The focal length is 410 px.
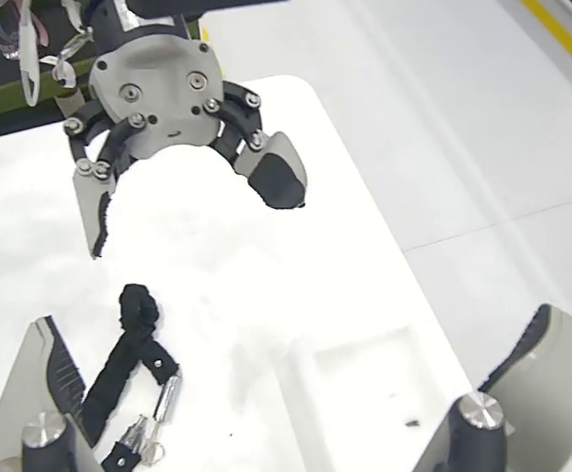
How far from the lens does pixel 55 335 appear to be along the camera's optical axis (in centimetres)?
10.0

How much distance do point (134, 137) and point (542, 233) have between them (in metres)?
1.443

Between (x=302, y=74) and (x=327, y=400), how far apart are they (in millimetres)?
1474

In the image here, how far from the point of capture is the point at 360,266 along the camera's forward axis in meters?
0.543

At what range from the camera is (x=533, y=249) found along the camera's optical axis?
1.301 meters

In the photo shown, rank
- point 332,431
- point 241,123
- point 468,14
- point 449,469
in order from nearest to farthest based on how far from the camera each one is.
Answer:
point 449,469 < point 241,123 < point 332,431 < point 468,14

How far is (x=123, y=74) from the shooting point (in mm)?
236

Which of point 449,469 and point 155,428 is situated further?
point 155,428

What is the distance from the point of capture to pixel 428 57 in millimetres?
1762

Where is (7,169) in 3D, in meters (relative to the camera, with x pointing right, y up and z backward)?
(-0.419, 0.099, -0.599)

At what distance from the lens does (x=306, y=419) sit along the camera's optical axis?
0.435 metres

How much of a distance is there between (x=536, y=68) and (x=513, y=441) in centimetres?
213.0

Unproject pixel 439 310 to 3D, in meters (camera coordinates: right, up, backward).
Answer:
(0.439, -0.220, -1.161)

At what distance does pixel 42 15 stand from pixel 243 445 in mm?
1236

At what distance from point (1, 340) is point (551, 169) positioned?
5.567 feet

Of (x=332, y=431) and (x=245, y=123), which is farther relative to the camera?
(x=332, y=431)

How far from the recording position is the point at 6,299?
0.490 m

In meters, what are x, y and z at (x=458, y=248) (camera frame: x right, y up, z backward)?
(0.532, -0.042, -1.280)

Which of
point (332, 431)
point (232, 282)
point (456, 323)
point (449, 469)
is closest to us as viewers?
point (449, 469)

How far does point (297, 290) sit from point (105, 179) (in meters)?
0.330

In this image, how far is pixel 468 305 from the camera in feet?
3.863

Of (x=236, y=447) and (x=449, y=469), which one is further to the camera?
(x=236, y=447)

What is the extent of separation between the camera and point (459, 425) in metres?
0.074
